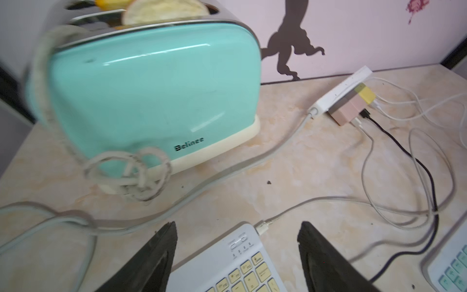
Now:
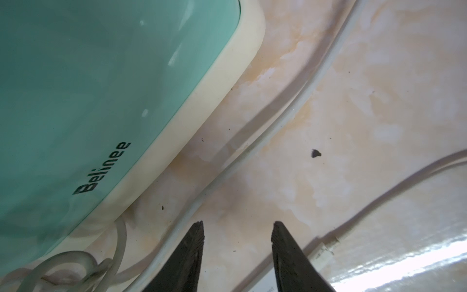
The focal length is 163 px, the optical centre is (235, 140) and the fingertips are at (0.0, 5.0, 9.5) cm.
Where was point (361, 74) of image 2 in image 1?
[290, 159]
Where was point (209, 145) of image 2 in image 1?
[221, 164]
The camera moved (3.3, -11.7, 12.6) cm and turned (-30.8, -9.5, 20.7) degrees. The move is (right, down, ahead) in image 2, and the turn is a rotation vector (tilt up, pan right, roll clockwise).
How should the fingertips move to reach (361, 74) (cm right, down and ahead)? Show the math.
Match in image 1: (290, 159)
Lens distortion: small
Corrected for the turn = (290, 159) rotated by (30.8, 9.5, -20.7) degrees = (318, 34)
Disparity in x = 318 - 361 = -43 px
Pixels from centre = 318 - 235 = 83 px
Depth = (focal length * move right - pixels from centre * move ahead) / disparity = (163 * 3.3 - 83 * 12.6) / (-43) = (537.9 - 1045.8) / (-43) = -507.9 / (-43) = 11.8 cm
Right of the camera: about 9.1 cm
Down from the camera: about -4.6 cm
From the fingertips = (right, down, depth) - fingertips = (9.1, -4.6, 11.8) - (0.0, 5.0, 9.5) = (9.1, -9.6, 2.3) cm
Between the fingers? no
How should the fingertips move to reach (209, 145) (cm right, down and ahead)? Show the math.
Match in image 1: (221, 164)
Lens distortion: small
Corrected for the turn = (221, 164) rotated by (30.8, 9.5, -20.7) degrees = (241, 73)
Disparity in y = 73 - 145 = -72 px
Pixels from centre = 73 - 140 = -67 px
Depth = (focal length * move down - pixels from centre * move ahead) / disparity = (163 * (-11.7) - (-67) * 12.6) / (-72) = (-1907.1 - (-844.2)) / (-72) = -1062.9 / (-72) = 14.8 cm
Right of the camera = (x - centre x) * depth / focal length = (209 - 235) * 14.8 / 163 = -2.4 cm
Down from the camera = (y - centre y) * depth / focal length = (145 - 140) * 14.8 / 163 = 0.5 cm
From the fingertips = (right, down, depth) - fingertips = (-2.4, 0.5, 14.8) - (0.0, 5.0, 9.5) = (-2.4, -4.5, 5.3) cm
Between the fingers? no
